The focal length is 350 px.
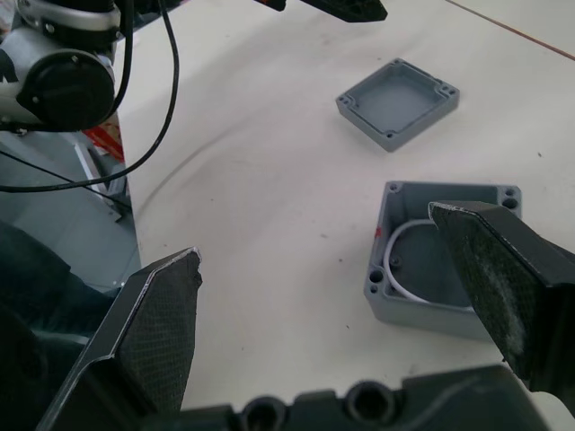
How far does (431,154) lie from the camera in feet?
0.92

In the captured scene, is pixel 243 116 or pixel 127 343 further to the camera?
pixel 243 116

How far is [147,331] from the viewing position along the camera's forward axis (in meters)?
0.07

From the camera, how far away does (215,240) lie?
28.1cm

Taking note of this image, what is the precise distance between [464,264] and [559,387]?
31 mm

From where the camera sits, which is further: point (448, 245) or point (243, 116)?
point (243, 116)

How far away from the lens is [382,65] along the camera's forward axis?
360mm

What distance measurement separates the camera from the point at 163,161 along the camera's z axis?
0.35 meters

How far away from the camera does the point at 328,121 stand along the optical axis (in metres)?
0.33

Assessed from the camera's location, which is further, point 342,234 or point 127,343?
point 342,234

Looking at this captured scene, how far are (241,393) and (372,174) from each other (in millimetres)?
184

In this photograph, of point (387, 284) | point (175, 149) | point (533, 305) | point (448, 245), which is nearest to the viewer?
point (533, 305)

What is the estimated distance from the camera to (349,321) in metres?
0.21

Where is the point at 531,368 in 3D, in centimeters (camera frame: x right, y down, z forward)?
(4.7, 3.0, 6.6)

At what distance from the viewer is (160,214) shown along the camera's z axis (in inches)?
12.22

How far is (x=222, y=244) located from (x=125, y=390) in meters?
0.21

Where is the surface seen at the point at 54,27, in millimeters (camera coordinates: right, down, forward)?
(-174, -138, 257)

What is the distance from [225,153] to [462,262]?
0.915 feet

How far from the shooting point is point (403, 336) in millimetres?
202

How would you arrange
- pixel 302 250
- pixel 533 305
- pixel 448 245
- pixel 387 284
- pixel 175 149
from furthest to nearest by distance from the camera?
pixel 175 149, pixel 302 250, pixel 387 284, pixel 448 245, pixel 533 305

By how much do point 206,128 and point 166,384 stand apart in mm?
324

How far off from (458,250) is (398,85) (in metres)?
0.28

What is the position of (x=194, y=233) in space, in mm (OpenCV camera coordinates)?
(-77, 16, 290)
